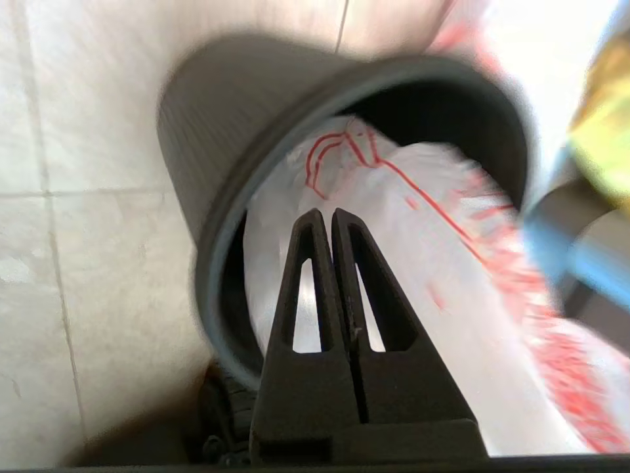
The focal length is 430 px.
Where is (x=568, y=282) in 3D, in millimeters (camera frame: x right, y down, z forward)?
(613, 111, 1067)

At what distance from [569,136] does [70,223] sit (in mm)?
778

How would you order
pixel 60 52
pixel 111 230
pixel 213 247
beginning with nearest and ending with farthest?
pixel 213 247
pixel 60 52
pixel 111 230

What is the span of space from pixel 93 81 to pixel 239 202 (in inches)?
11.48

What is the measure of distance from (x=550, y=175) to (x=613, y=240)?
150 mm

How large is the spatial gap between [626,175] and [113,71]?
77.8 cm

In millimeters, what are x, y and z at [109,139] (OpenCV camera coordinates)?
(-213, -100, 428)

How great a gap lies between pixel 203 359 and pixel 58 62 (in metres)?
0.453

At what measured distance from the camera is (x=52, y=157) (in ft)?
1.348

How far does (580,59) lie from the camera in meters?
0.673

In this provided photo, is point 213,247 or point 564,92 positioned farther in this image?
point 564,92

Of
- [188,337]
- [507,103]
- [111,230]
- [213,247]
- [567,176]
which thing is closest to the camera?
[213,247]

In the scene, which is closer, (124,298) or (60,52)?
(60,52)

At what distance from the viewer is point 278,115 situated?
0.675ft

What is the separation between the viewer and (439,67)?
0.228 metres

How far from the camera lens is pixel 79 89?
0.393 meters

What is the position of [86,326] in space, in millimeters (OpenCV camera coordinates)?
(-294, 115, 529)

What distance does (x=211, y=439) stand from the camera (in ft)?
1.700

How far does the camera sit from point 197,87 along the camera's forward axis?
32.8 centimetres

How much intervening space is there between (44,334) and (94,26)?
36.4 centimetres

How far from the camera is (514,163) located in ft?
0.992

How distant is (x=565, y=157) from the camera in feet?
2.545

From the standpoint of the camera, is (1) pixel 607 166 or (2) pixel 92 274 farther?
(1) pixel 607 166
